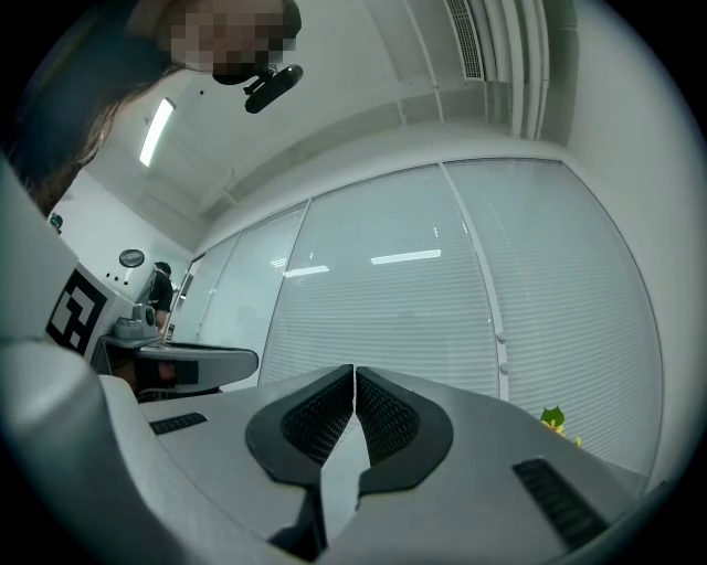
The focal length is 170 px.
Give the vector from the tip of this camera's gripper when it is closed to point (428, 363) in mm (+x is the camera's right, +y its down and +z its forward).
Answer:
(260, 229, 405)

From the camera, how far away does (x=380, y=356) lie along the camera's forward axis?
0.589 meters

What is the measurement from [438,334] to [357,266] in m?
0.481

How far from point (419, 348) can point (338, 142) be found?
96.32 inches

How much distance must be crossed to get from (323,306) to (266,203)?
169.2 cm

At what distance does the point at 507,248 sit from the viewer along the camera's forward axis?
549mm

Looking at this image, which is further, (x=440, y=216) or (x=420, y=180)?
(x=420, y=180)

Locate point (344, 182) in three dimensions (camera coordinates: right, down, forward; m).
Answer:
(-0.083, -0.822, 1.262)

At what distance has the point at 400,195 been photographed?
947 millimetres

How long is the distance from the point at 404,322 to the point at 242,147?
295.1 centimetres

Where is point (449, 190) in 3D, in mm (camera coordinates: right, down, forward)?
(546, -527, 815)

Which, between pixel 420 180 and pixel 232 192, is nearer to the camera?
pixel 420 180

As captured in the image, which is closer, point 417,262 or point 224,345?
point 417,262

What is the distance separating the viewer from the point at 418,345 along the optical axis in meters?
0.553

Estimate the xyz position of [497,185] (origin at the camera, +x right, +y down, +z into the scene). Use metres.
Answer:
(0.817, -0.546, 0.695)

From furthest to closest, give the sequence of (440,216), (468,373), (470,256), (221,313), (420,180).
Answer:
1. (221,313)
2. (420,180)
3. (440,216)
4. (470,256)
5. (468,373)

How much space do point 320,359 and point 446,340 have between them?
51.0cm

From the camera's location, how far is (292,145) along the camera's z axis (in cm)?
177.5

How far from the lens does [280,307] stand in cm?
91.3

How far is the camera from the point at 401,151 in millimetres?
1200

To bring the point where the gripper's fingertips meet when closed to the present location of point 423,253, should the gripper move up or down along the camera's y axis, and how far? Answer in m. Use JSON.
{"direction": "up", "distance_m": 0.181}

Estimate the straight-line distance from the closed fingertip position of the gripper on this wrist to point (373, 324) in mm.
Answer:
571

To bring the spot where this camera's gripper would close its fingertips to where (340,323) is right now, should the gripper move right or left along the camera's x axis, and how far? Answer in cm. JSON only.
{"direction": "left", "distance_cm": 5.2}

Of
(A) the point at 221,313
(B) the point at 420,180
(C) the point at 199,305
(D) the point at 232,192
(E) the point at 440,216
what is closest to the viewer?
(E) the point at 440,216

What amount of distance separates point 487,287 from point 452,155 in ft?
3.497

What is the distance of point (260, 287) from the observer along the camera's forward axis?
1075 millimetres

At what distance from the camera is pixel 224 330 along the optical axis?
1.035 meters
